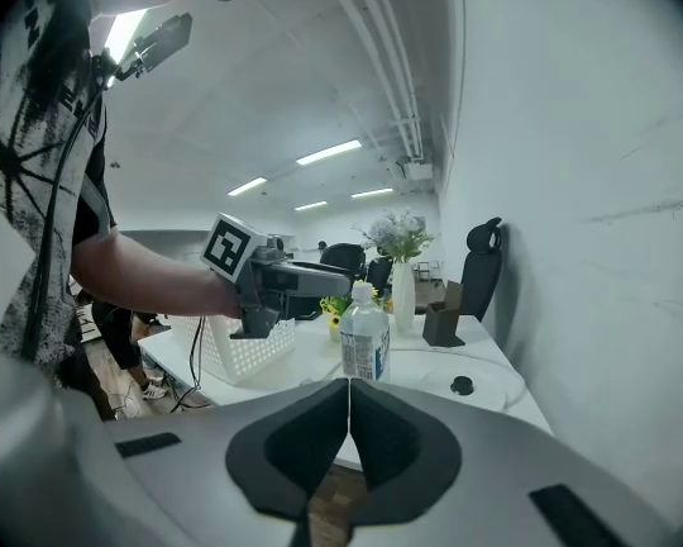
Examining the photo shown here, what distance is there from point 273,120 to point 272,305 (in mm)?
4086

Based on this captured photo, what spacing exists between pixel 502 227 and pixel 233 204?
6.11 m

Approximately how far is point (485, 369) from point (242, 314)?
0.46 meters

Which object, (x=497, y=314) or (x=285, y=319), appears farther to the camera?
(x=497, y=314)

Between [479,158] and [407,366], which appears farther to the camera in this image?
[479,158]

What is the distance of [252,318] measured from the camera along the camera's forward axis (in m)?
0.23

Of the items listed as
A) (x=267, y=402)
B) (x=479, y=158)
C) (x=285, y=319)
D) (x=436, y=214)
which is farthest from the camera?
(x=436, y=214)

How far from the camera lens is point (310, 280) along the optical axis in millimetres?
228

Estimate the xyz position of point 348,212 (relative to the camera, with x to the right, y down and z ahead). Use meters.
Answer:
(0.215, -1.959, 5.947)

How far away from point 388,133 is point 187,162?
462.5 centimetres

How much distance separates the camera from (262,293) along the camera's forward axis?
231mm

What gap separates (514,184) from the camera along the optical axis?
0.59 meters

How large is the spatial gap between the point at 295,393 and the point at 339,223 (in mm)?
6157

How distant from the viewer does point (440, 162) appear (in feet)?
11.14

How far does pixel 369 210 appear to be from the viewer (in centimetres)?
589.5

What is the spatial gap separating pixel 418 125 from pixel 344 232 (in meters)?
4.01

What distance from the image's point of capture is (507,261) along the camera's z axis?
2.471 feet

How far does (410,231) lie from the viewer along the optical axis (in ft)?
1.60

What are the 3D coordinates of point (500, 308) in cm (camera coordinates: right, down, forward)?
(86.2, 18.1, 84.1)

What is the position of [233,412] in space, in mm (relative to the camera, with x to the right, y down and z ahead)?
(-41, 51, 56)

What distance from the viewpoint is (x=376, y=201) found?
5.83 m

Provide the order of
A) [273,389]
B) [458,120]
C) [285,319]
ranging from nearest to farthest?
[285,319]
[273,389]
[458,120]
